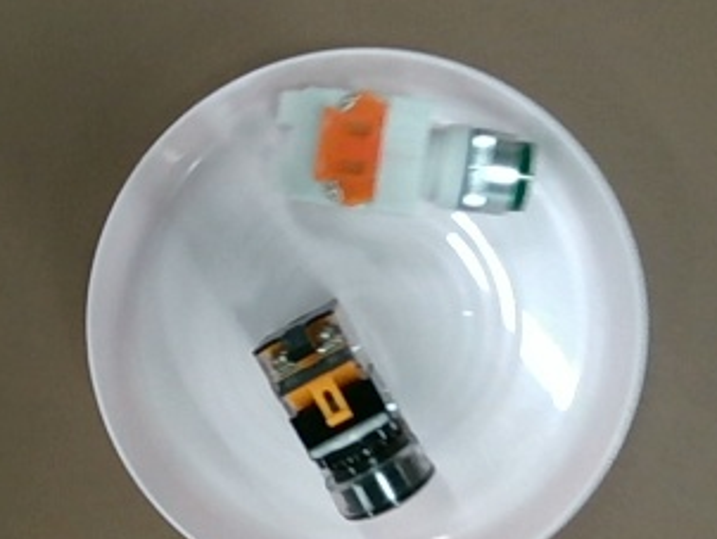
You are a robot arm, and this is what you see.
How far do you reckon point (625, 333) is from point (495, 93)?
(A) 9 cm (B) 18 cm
A

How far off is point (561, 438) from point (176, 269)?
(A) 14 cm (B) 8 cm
A

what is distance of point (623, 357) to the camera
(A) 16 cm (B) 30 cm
B

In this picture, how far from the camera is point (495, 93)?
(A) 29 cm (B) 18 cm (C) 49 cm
A

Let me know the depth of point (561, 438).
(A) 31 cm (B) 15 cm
A

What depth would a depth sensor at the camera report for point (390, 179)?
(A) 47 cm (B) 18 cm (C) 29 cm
C

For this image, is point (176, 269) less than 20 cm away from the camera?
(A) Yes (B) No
B

